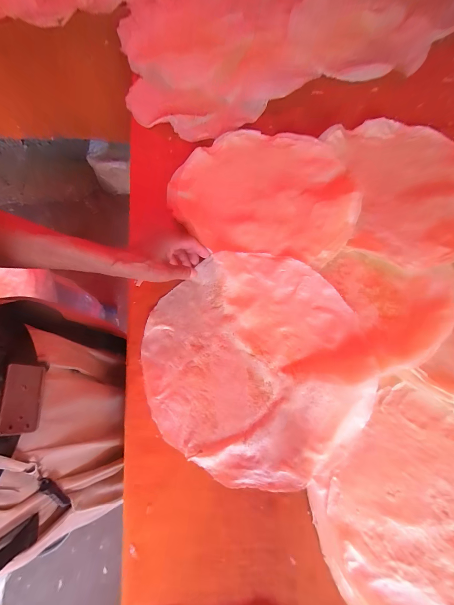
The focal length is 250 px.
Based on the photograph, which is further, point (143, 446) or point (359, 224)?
point (359, 224)

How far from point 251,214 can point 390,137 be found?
406 mm

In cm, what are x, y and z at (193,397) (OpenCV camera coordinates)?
(-5.2, 14.6, 38.3)

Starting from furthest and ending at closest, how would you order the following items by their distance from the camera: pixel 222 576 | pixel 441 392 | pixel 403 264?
pixel 403 264 > pixel 441 392 > pixel 222 576

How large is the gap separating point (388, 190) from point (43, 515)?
77.4cm

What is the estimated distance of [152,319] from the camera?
0.43m

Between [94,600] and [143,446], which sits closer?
[143,446]

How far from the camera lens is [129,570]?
0.32 meters

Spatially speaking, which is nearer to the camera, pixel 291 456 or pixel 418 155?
pixel 291 456

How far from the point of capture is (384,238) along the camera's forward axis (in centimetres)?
45.0

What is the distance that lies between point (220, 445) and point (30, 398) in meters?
0.24

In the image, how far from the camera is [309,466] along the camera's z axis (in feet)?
1.10

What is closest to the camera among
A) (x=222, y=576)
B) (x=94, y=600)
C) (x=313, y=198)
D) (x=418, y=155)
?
(x=222, y=576)

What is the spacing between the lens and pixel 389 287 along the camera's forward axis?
16.65 inches

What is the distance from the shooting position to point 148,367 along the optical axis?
0.40 meters

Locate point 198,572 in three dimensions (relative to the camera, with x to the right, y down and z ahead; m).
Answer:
(-0.036, 0.339, 0.313)

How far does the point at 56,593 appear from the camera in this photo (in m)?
0.93

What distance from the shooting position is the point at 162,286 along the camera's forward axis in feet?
1.51

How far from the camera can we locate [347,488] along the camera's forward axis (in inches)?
13.04

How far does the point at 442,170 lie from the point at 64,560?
1.74 m

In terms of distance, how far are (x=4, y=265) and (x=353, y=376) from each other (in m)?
0.51

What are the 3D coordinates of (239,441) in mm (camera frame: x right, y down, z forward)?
(18, 199, 357)

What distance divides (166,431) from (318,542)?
24.0 centimetres
